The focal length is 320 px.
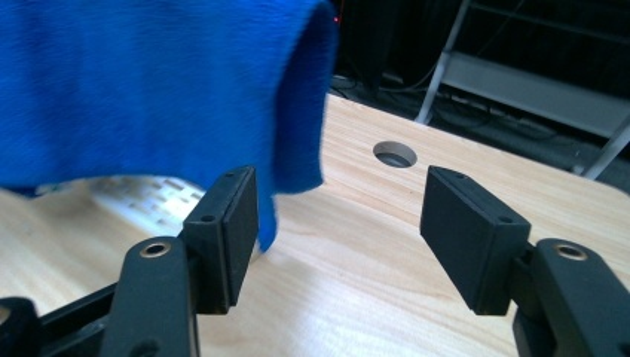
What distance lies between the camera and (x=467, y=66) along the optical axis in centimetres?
139.8

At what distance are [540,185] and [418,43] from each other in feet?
5.359

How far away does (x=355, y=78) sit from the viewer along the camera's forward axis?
1988 mm

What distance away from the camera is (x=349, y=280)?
0.785ft

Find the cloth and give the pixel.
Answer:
(147, 82)

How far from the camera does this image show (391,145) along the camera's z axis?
0.379 metres

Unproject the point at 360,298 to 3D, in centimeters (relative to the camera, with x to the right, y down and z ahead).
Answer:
(3.3, 8.5, 22.9)

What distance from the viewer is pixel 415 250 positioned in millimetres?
265

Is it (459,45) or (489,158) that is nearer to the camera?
(489,158)

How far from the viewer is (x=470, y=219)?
8.0 cm

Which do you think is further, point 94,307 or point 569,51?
point 569,51

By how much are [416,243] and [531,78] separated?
4.528 feet

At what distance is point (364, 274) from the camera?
244mm

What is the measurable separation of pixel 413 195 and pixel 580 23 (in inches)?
64.00

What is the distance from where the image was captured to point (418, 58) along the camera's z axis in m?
1.804

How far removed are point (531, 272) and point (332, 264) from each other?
7.47 inches

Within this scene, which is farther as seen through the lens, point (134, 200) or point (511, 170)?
point (511, 170)

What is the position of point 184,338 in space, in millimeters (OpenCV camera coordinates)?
(-19, 23, 47)
